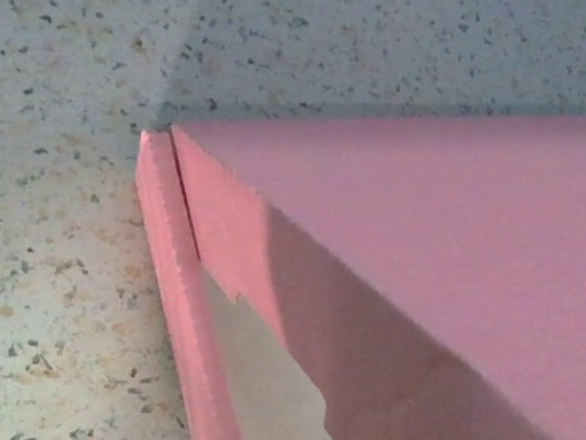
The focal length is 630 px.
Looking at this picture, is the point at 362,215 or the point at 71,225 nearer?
the point at 362,215

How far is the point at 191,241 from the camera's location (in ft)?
0.511

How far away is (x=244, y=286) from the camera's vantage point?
0.414ft

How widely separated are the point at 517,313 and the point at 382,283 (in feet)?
0.060

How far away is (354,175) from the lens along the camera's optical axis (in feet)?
0.417

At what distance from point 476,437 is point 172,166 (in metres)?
0.113

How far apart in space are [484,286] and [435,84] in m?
0.159

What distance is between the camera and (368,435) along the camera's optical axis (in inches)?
3.37

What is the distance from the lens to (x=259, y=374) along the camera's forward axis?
0.165m

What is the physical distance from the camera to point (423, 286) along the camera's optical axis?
8.2 centimetres

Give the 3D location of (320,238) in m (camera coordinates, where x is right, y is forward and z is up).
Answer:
(0.004, 0.096, -0.003)

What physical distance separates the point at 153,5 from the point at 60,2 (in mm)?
25

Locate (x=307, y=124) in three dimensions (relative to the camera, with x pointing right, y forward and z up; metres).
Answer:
(0.005, 0.183, 0.027)

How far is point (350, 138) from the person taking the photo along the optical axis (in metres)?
0.159

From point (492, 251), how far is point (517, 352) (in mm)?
29

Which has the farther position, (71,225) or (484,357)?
(71,225)

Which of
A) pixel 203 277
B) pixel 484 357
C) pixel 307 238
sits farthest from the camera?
pixel 203 277

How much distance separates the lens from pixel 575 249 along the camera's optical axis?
0.097 m

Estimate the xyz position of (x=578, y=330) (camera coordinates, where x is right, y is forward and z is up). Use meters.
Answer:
(0.036, 0.074, -0.014)

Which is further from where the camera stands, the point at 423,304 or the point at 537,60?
the point at 537,60

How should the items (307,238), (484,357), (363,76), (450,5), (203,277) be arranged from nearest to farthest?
(484,357)
(307,238)
(203,277)
(363,76)
(450,5)

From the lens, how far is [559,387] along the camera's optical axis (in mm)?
63

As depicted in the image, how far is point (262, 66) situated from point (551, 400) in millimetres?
160
